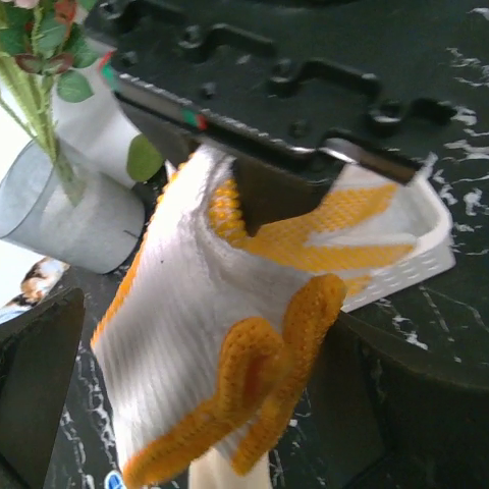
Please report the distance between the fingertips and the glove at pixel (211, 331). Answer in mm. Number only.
54
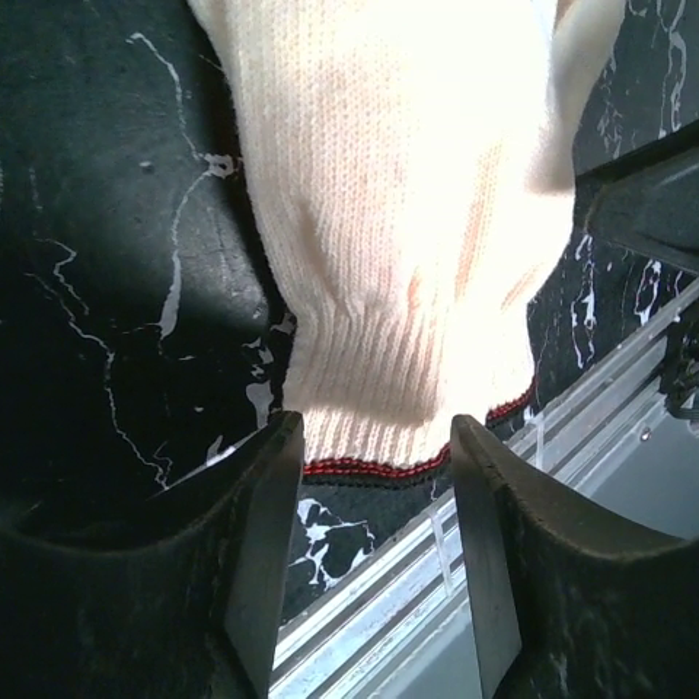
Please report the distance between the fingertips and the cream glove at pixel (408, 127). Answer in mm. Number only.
73
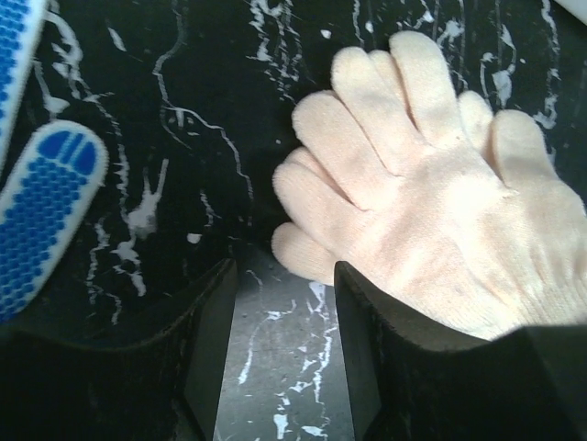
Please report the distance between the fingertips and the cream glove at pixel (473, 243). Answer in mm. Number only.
111
